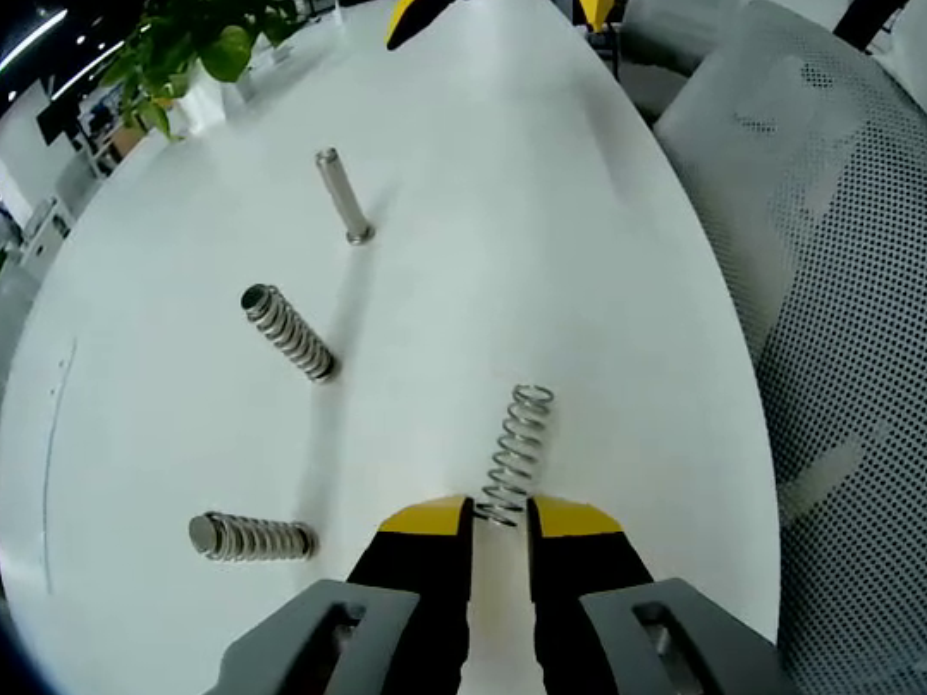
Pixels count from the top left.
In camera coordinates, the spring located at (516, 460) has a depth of 0.131 m.
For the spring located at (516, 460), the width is 0.016 m.
